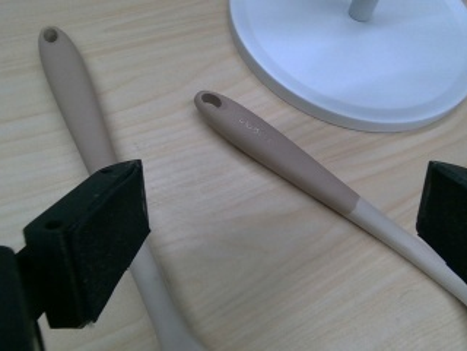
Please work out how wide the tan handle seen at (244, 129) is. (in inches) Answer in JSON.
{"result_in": 0.8}
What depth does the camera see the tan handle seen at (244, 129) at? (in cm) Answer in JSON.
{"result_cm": 19.3}
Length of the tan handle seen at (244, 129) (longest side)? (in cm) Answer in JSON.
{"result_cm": 11.7}
